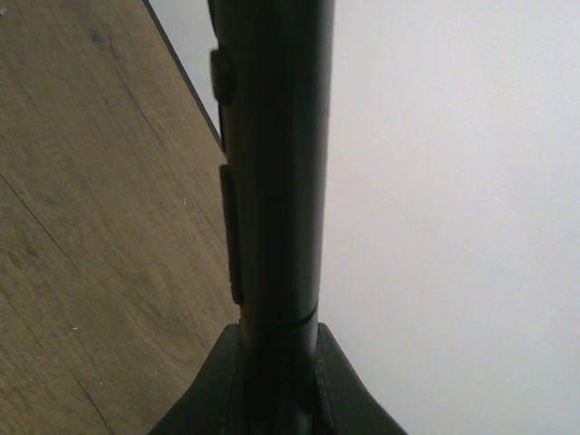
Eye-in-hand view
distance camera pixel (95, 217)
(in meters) 0.238 meters.
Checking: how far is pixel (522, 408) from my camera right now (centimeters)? 48.0 centimeters.
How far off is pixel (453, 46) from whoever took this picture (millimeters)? 333 millimeters.
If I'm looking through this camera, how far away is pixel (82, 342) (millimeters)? 205 millimeters.
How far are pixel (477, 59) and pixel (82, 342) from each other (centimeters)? 39.4 centimeters.
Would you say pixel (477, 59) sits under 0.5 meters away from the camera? Yes.
